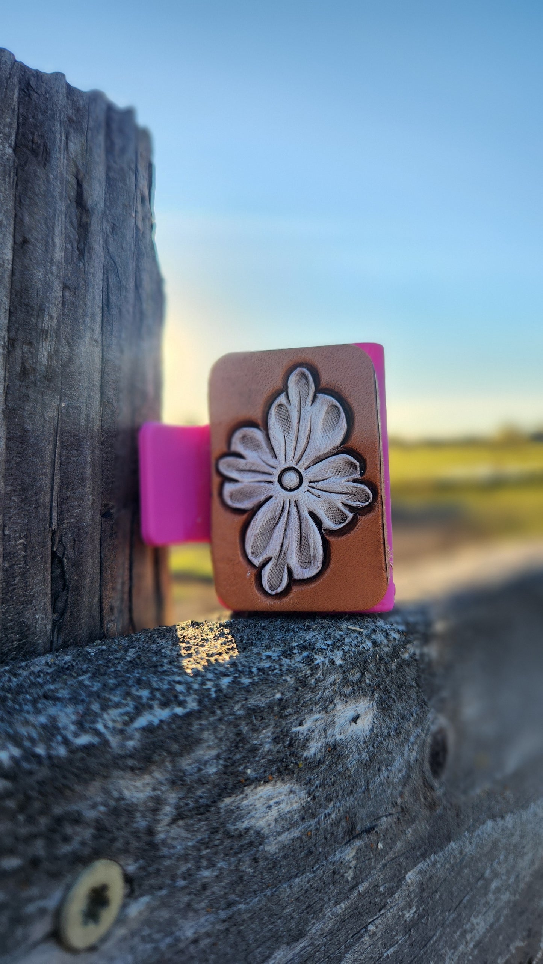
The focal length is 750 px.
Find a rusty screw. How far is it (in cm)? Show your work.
Pixel: (91, 905)
Edges: (68, 949), (113, 860)
Span in pixels = √((113 - 68)² + (949 - 860)²) = 100 px
True span ≈ 1.1 cm
Depth = focal length · true span / span in pixels = 750 · 1.1 / 100 = 8.3 cm
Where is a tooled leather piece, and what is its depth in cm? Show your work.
Pixel: (344, 546)
Edges: (286, 349), (312, 609)
Span in pixels = √((312 - 286)² + (609 - 349)²) = 261 px
True span ≈ 4.3 cm
Depth = focal length · true span / span in pixels = 750 · 4.3 / 261 = 12.4 cm
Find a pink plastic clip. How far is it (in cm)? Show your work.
Pixel: (174, 483)
Edges: (174, 425), (176, 542)
Span in pixels = √((176 - 174)² + (542 - 425)²) = 117 px
True span ≈ 2.0 cm
Depth = focal length · true span / span in pixels = 750 · 2.0 / 117 = 12.8 cm
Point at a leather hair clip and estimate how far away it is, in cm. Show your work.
Pixel: (283, 480)
Edges: (273, 351), (292, 611)
Span in pixels = √((292 - 273)² + (611 - 351)²) = 261 px
True span ≈ 4.3 cm
Depth = focal length · true span / span in pixels = 750 · 4.3 / 261 = 12.4 cm
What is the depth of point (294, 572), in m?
0.121
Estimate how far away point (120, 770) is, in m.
0.085
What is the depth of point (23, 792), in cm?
8.0
